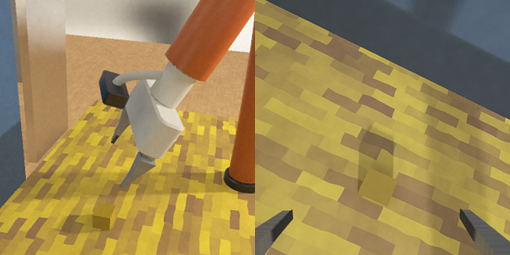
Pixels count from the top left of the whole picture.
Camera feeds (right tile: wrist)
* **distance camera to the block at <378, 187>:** 22.8 cm
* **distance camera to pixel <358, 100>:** 29.3 cm
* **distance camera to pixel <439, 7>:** 49.9 cm
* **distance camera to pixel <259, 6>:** 32.1 cm
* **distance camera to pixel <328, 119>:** 27.6 cm
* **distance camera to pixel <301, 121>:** 26.9 cm
